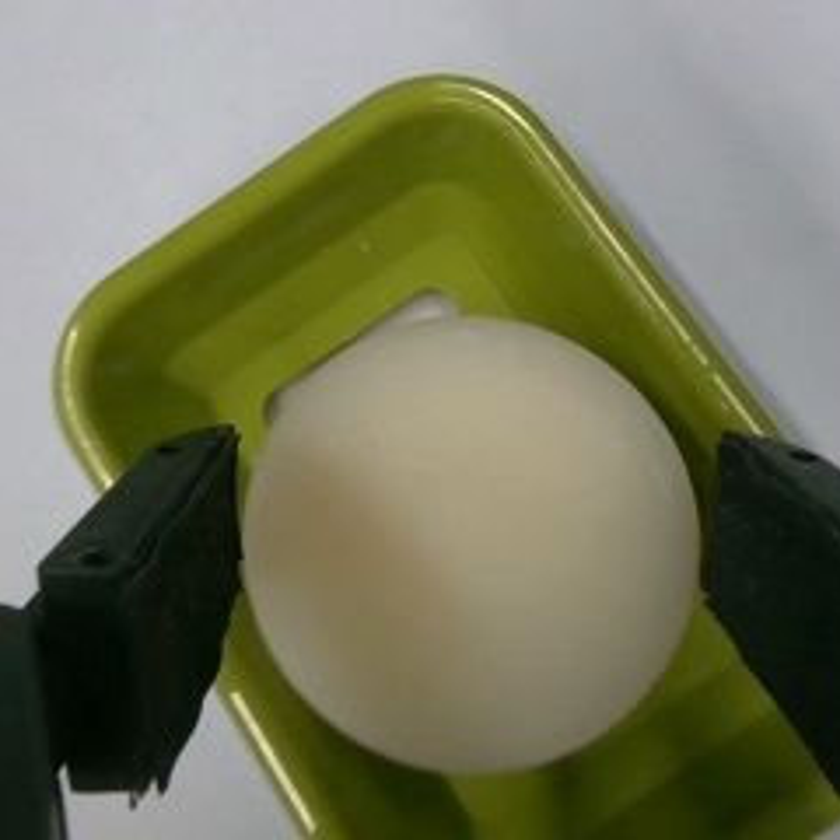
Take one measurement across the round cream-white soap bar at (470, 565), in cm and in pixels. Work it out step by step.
Real size ≈ 6.1 cm
Opposite edges: (470, 320), (470, 771)
Size in pixels = 771 - 320 = 451 px
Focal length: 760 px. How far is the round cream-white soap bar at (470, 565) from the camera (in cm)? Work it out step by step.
Depth = focal length × real size / size in pixels = 760 × 6.1 / 451 = 10.3 cm
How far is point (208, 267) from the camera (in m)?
0.126
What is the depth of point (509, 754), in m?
0.100
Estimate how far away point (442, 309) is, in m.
0.145
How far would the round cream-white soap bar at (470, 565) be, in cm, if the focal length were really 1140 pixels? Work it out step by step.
Depth = focal length × real size / size in pixels = 1140 × 6.1 / 451 = 15.4 cm
